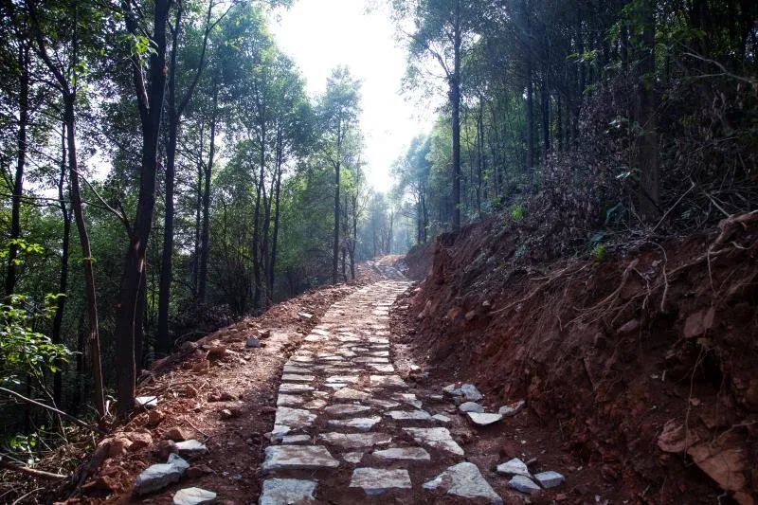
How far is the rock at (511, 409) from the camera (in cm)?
375.2
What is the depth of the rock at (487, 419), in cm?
374.4
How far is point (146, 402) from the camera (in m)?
3.840
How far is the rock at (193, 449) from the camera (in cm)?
302.3
